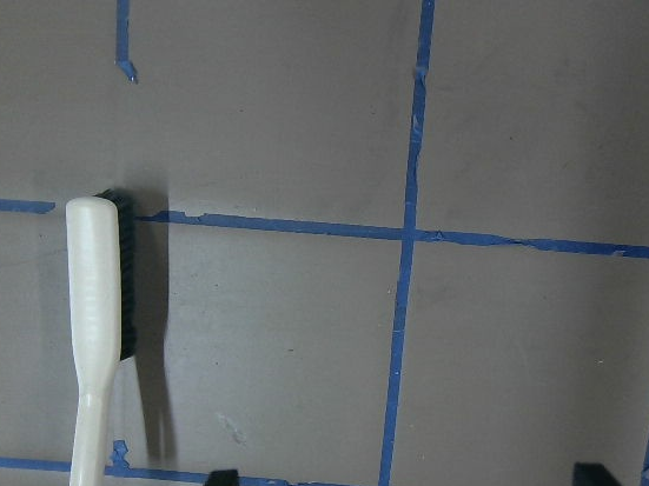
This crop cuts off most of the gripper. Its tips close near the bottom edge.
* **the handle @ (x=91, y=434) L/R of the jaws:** Left
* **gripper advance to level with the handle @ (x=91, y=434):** 26 cm
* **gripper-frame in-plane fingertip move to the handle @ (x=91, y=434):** Left by 22 cm and down by 9 cm
